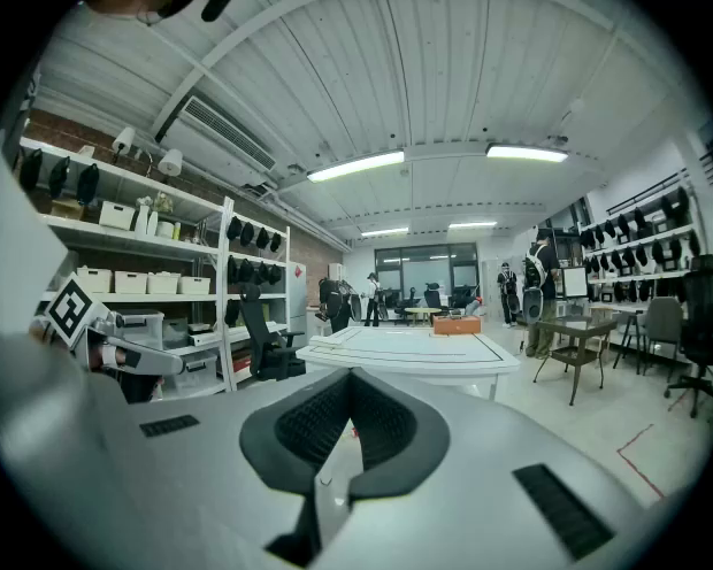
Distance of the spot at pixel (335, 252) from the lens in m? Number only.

5.53

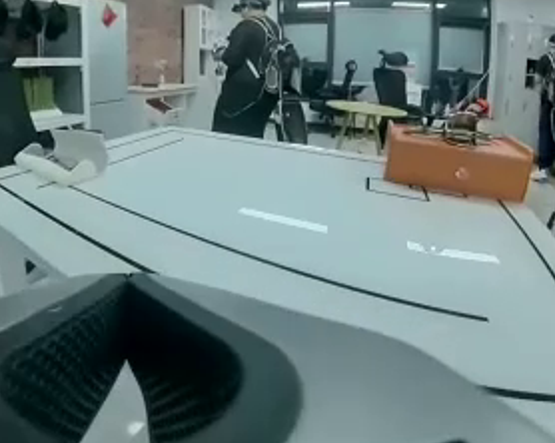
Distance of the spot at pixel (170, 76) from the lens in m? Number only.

3.66

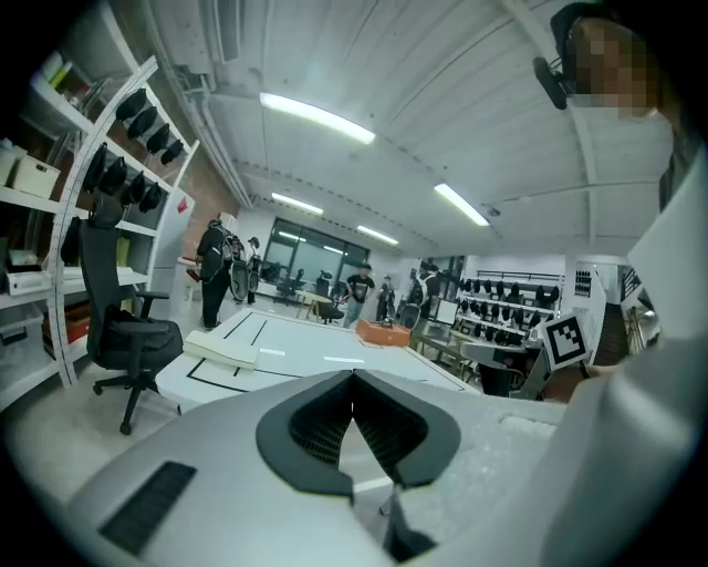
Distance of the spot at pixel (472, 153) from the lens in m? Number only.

1.43

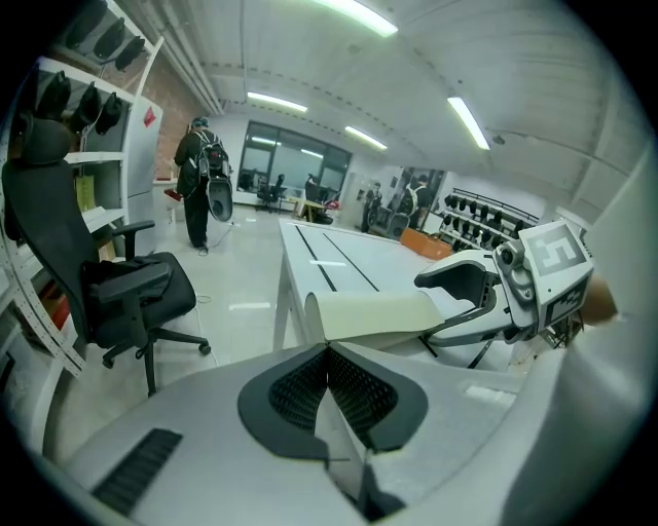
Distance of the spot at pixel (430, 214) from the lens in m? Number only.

2.57

